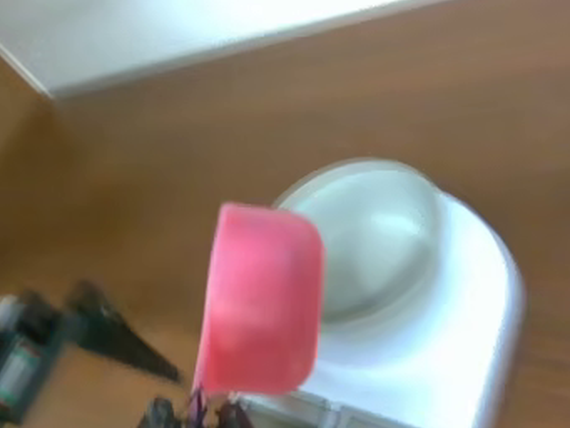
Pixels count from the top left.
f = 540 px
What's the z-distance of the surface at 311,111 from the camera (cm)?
In camera coordinates, the surface at 311,111 has a depth of 58 centimeters.
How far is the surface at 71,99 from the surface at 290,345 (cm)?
Taking depth into account, the surface at 71,99 and the surface at 290,345 are 97 centimeters apart.
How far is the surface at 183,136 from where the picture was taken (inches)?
The surface at 183,136 lies at roughly 27 inches from the camera.
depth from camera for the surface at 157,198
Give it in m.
Looking through the camera, the surface at 157,198 is about 0.62 meters away.
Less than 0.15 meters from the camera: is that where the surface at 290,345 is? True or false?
True
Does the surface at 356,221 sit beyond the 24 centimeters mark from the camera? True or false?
True
